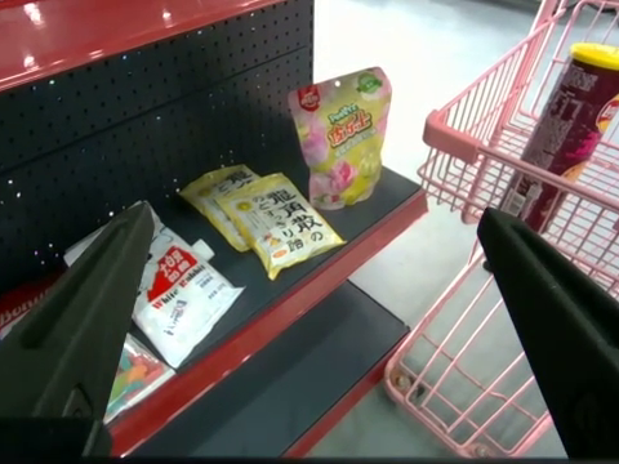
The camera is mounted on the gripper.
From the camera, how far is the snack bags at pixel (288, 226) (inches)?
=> I'd say 24.8 in.
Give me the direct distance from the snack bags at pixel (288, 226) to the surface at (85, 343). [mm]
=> I get 551 mm.
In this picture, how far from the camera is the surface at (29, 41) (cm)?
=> The surface at (29, 41) sits about 21.2 cm away.
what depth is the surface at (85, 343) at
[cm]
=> I'd say 8.0 cm.
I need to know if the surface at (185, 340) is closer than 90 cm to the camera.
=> yes
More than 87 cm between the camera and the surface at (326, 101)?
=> no
